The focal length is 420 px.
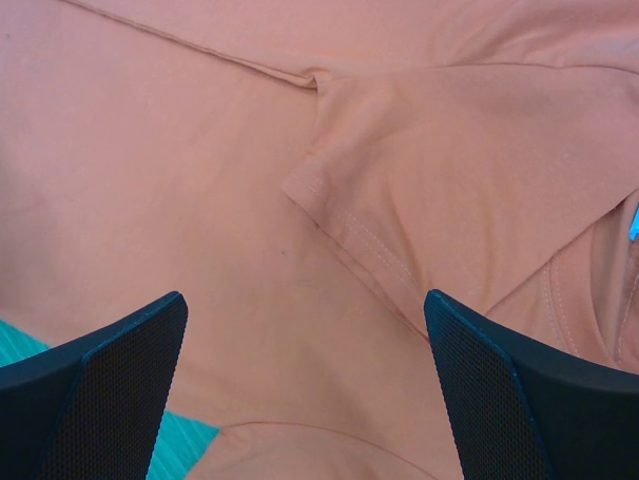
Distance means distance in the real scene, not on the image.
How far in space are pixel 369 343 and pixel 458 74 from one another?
17.5 centimetres

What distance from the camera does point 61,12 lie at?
32.9cm

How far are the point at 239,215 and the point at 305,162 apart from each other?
0.187 ft

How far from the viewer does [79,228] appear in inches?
12.24

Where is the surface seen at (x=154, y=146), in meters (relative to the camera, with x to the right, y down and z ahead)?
(-0.120, -0.068, 0.299)

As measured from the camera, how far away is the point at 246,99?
0.932ft

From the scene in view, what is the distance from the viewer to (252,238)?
278 millimetres

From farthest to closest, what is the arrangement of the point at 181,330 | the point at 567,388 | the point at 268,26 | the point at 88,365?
the point at 268,26, the point at 181,330, the point at 88,365, the point at 567,388

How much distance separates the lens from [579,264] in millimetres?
233

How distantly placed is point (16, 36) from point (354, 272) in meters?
0.338

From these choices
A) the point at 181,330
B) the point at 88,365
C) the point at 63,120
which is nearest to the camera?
the point at 88,365

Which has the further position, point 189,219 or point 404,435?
point 189,219

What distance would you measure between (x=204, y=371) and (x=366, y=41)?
0.804 feet

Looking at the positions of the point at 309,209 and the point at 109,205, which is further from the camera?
the point at 109,205

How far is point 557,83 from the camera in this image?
244mm

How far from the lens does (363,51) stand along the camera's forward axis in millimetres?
269

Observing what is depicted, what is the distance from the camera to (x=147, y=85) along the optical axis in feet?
1.000

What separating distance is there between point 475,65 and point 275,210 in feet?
0.506

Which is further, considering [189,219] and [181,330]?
[189,219]

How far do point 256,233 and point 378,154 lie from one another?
3.71 inches

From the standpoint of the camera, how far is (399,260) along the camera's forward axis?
252mm

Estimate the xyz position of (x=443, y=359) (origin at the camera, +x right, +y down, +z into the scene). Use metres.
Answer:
(0.039, 0.037, 0.128)

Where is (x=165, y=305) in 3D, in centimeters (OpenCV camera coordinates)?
(-4.9, 2.1, 13.0)
